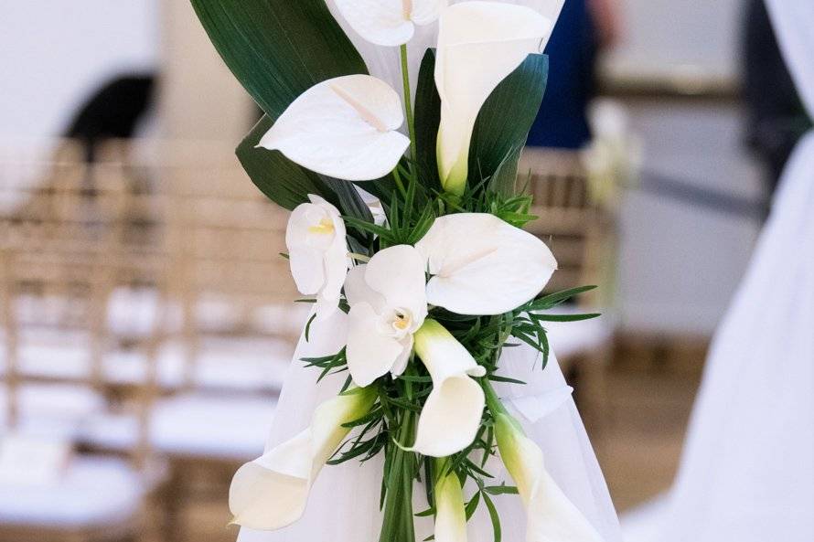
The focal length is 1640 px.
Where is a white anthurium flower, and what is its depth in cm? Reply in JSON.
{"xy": [342, 128], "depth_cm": 159.3}
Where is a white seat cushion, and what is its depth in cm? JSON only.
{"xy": [191, 427], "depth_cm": 290.0}
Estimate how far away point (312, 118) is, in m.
1.59
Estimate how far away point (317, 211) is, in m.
1.60
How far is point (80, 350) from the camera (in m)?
2.94
